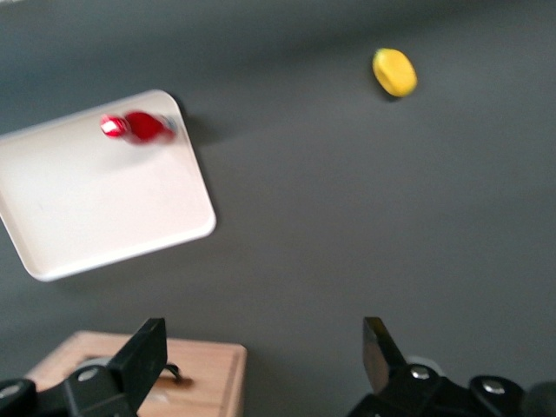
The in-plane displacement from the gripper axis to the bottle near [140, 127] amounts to 18.4 cm to the left and 12.5 cm up.
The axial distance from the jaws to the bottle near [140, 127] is 31.4 cm.
